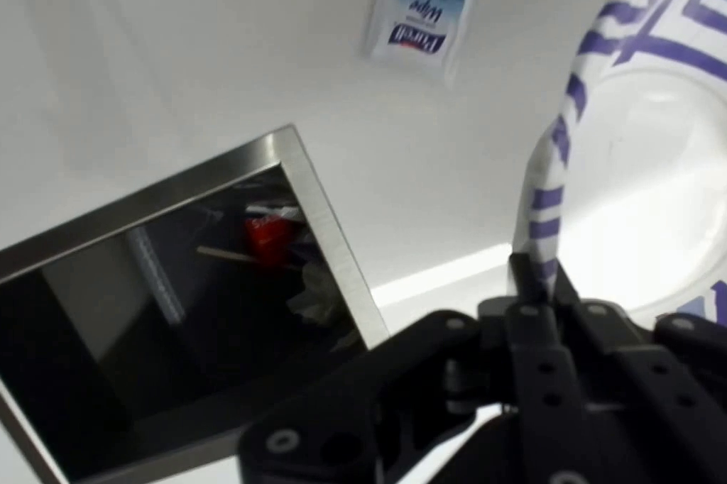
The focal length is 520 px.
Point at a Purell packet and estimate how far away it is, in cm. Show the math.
Location: (419, 22)
Endpoints: (376, 6), (465, 31)
Size in the image = √((465 − 376)² + (31 − 6)²) = 92 px
Actual size ≈ 5.0 cm
Depth = focal length × actual size ÷ size in the image = 520 × 5.0 ÷ 92 = 28.3 cm
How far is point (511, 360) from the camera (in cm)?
10.0
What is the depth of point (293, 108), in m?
0.30
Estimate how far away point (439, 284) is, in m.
0.32
